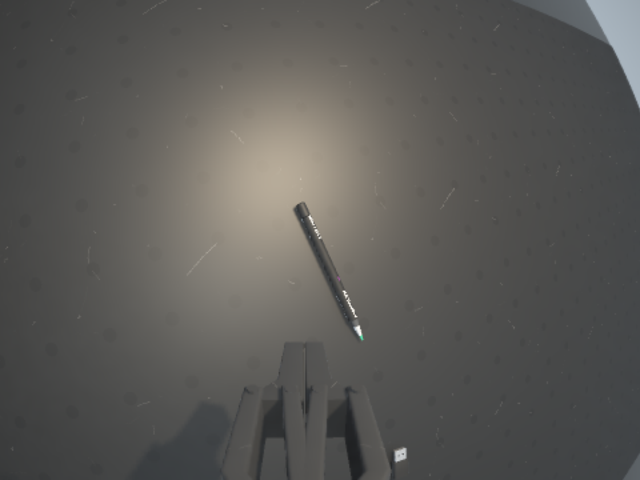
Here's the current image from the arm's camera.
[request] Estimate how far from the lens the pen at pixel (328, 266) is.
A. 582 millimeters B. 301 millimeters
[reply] B
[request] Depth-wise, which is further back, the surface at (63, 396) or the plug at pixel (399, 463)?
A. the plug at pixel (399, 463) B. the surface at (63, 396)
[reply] A
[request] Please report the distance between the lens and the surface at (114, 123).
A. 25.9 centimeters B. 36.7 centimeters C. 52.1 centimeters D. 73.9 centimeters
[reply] A
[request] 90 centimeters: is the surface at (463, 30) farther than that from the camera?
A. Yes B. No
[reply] B
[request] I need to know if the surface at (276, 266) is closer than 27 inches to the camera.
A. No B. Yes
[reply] B
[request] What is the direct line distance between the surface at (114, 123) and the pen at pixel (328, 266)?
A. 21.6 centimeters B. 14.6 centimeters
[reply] A
